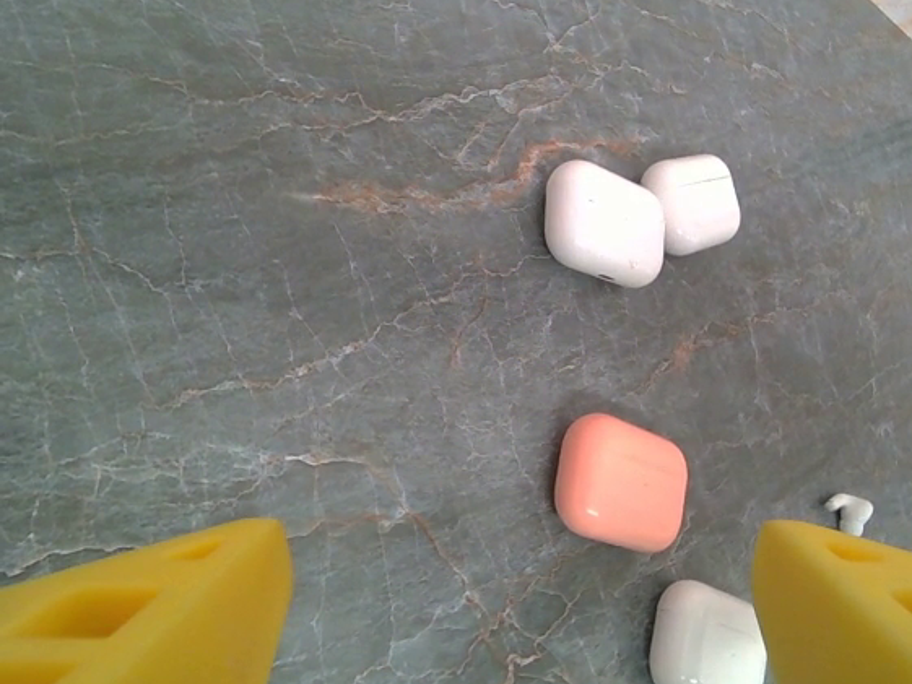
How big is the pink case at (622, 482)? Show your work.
True size ≈ 4.2 cm
Opposite edges: (606, 541), (637, 428)
Size in pixels = sqrt((637 - 606)^2 + (541 - 428)^2) = 117 px
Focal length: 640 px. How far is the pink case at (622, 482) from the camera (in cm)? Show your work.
Distance from the camera = focal length * true size / size in pixels = 640 * 4.2 / 117 = 23.0 cm
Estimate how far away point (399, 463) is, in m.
0.200
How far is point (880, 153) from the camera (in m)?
0.494
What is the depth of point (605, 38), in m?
0.306
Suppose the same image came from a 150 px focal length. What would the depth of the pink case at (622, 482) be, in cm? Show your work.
Distance from the camera = focal length * true size / size in pixels = 150 * 4.2 / 117 = 5.4 cm
